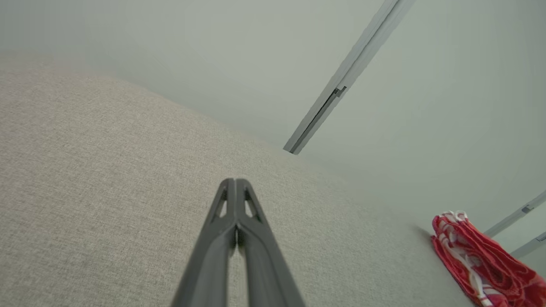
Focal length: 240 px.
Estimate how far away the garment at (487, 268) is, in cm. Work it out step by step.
True size ≈ 9.2 cm
Opposite edges: (466, 295), (503, 250)
Size in the image = √((503 - 466)² + (295 - 250)²) = 58 px
Depth = focal length × true size / size in the image = 240 × 9.2 / 58 = 38.1 cm
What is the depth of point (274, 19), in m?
0.600
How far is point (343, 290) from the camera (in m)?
0.251
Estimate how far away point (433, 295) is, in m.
0.322
